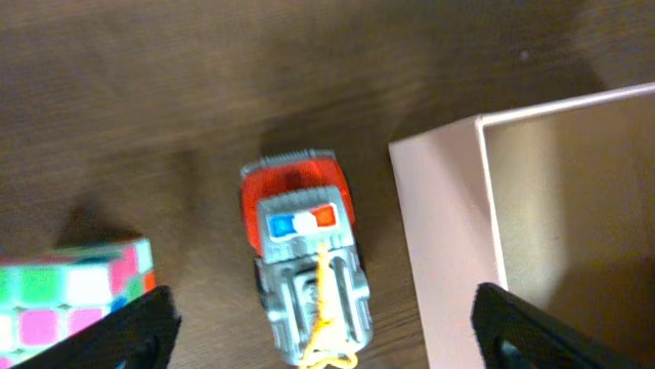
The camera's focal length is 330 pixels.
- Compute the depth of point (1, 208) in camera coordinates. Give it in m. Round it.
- Around 0.19 m
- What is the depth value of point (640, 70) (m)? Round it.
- Around 0.25 m
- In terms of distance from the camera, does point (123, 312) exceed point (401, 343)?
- No
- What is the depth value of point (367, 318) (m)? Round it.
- Around 0.16 m
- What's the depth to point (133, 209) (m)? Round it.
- Around 0.20 m
